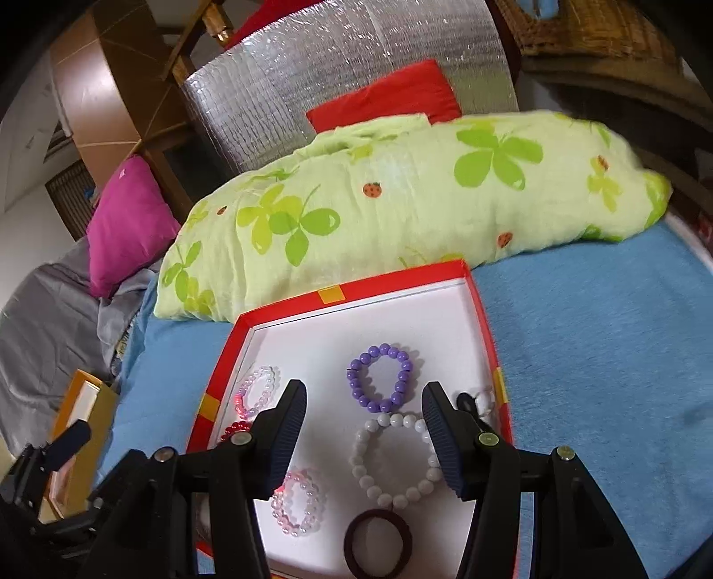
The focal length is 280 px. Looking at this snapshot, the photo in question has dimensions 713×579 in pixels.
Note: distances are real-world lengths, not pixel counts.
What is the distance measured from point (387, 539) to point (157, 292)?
47.4 cm

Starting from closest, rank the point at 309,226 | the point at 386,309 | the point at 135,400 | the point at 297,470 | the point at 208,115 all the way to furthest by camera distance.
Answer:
the point at 297,470, the point at 386,309, the point at 309,226, the point at 135,400, the point at 208,115

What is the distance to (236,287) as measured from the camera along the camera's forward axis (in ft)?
1.08

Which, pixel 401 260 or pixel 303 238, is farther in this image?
pixel 303 238

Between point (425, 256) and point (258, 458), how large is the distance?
23.0 centimetres

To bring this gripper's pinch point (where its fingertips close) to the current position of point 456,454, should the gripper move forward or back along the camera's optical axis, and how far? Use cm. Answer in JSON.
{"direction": "back", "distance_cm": 5.7}

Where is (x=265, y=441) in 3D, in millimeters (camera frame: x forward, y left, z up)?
(76, 30, -40)

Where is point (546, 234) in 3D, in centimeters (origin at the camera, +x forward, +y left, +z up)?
(21.9, -18.5, 8.0)

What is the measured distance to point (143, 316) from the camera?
19.10 inches

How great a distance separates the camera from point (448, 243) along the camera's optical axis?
0.24m

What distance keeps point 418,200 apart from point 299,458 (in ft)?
0.82

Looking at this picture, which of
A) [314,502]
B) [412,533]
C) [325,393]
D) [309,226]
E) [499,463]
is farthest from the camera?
[309,226]

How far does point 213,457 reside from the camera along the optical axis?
0.211ft

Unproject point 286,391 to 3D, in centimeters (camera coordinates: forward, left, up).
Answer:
(10.7, 3.1, -3.2)

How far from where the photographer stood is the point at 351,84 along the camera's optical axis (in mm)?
589

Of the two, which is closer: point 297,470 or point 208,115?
point 297,470

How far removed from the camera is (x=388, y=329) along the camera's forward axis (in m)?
0.24

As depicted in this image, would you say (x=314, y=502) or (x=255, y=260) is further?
(x=255, y=260)

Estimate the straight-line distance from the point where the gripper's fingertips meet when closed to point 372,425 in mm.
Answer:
73

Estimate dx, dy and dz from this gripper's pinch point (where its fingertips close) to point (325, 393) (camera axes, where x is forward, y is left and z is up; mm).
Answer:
(96, 32, -31)

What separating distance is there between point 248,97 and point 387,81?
0.44 metres

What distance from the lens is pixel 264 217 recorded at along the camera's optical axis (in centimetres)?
30.4

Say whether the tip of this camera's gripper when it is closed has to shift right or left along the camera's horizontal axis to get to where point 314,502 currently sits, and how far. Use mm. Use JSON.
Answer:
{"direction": "left", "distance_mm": 35}

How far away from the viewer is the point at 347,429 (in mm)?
195

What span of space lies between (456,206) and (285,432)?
23.1cm

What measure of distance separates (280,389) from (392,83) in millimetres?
766

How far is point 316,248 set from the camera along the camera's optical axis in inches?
11.32
